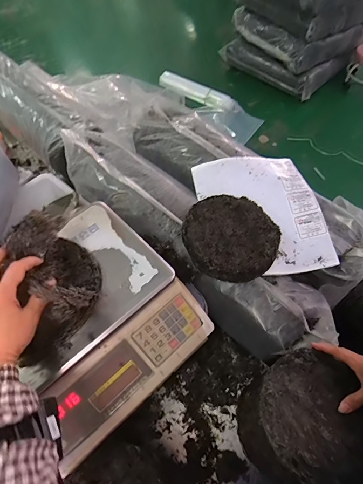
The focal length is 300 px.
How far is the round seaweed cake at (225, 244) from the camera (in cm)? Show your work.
Edge pixels: (181, 234), (281, 234)
Real span ≈ 21.5 cm
Span in the image = 281 − 181 = 100 px
Distance from the camera = focal length × real span / span in the image = 300 × 21.5 / 100 = 64.5 cm
